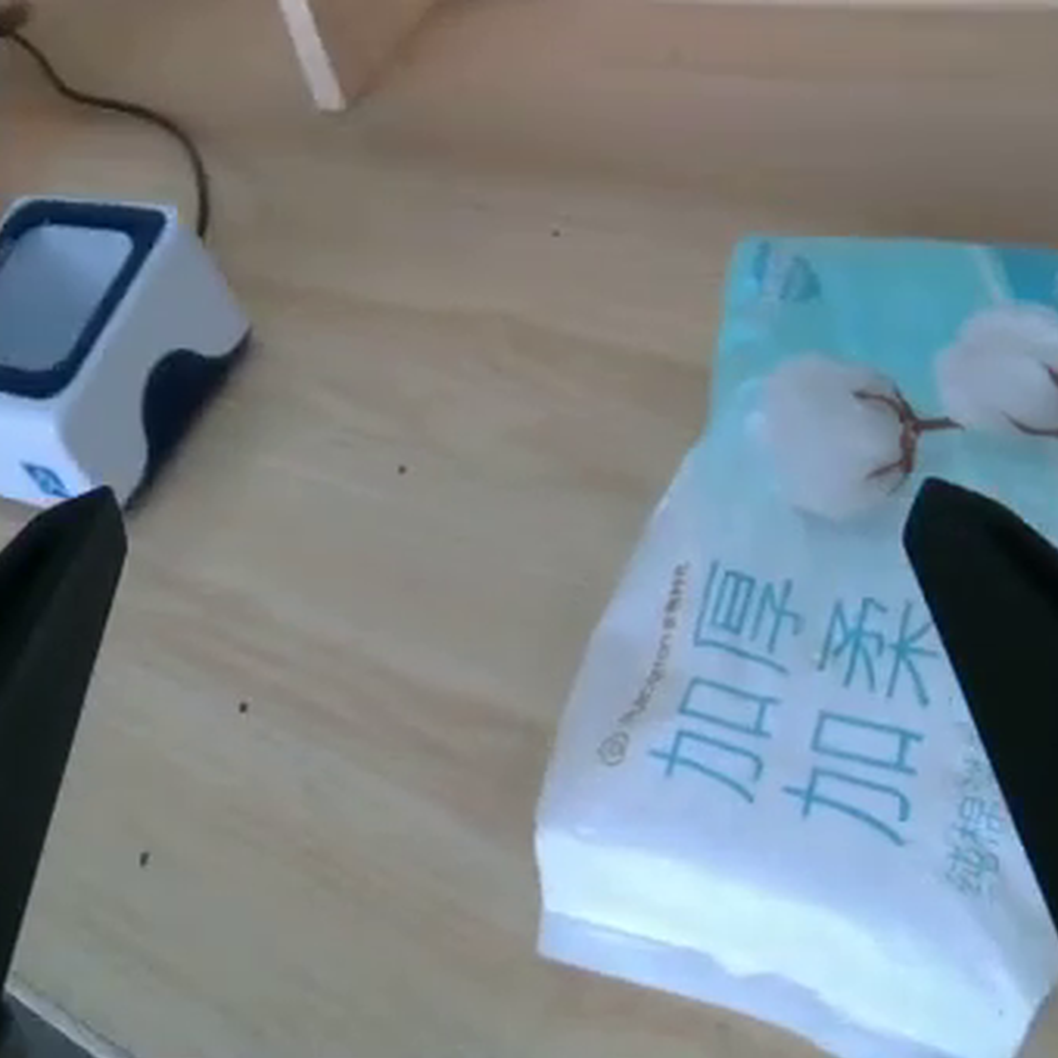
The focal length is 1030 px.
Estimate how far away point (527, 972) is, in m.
0.263
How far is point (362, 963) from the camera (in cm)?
27.5
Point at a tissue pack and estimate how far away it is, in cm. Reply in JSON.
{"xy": [795, 748], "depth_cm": 22.0}
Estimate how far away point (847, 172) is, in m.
0.375
